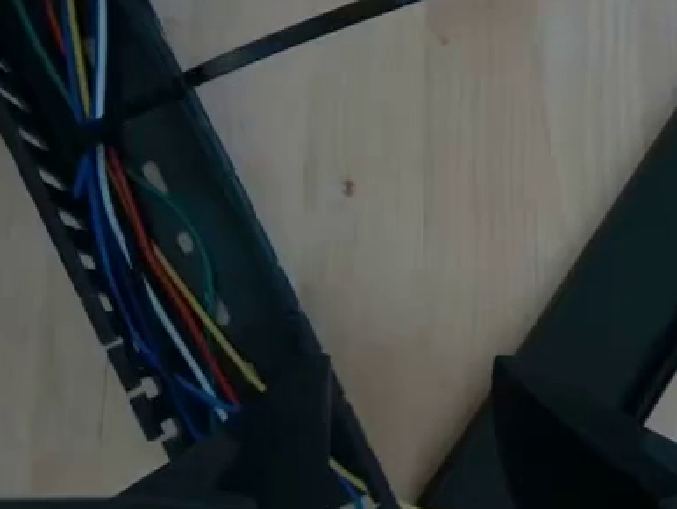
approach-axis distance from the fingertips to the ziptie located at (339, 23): 13.5 centimetres
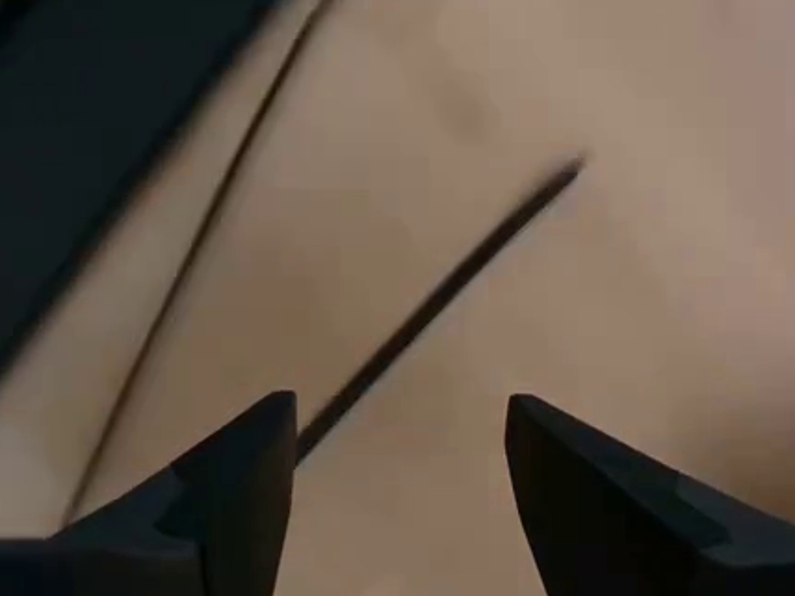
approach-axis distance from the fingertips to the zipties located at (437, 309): 5.8 centimetres
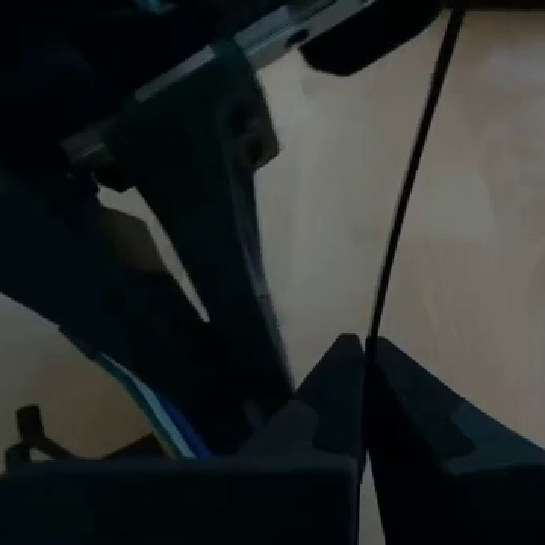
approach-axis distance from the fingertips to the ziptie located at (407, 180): 12.8 centimetres
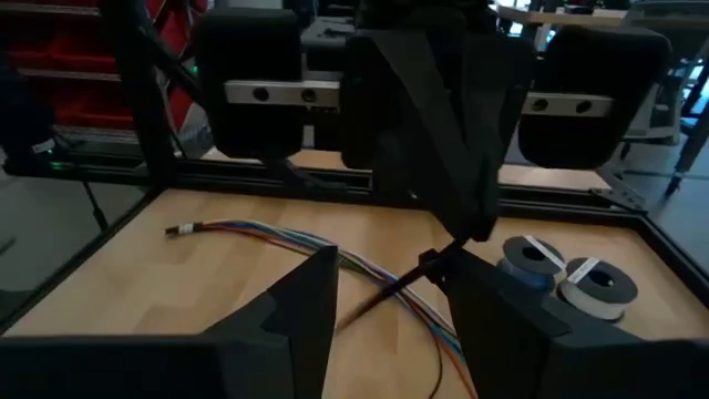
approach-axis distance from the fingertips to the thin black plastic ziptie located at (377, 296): 22.7 centimetres
